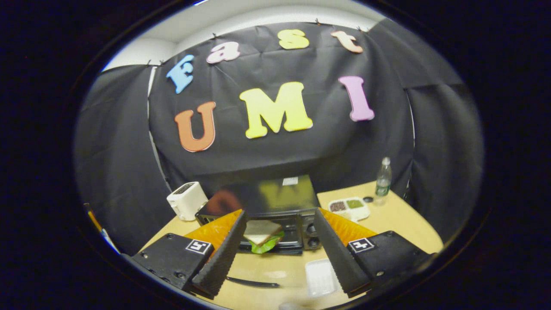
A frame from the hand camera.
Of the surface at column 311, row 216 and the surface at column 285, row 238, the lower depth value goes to the surface at column 311, row 216.
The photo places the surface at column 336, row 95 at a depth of 58 cm.
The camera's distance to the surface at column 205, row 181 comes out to 69 cm.
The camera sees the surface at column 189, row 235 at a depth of 8 cm.
